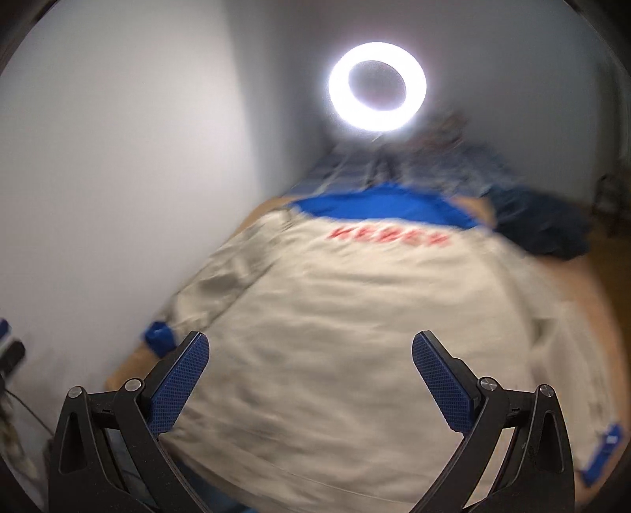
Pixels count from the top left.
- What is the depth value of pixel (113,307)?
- 37.3 cm
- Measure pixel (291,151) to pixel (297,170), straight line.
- 9.3 cm
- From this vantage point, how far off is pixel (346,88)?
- 59.7 cm
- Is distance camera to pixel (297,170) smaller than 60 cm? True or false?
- False
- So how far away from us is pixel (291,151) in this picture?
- 96.8 cm
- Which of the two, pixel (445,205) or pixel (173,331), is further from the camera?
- Pixel (445,205)
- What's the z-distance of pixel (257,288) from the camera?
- 42.5 cm
